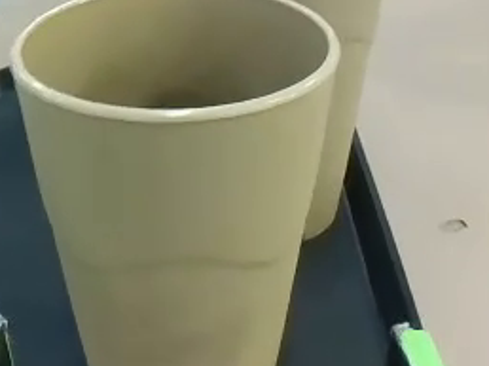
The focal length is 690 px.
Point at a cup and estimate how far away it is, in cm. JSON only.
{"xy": [156, 55], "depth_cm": 22.2}
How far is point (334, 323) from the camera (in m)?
0.303
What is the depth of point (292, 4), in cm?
19.8
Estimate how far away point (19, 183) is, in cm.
39.7
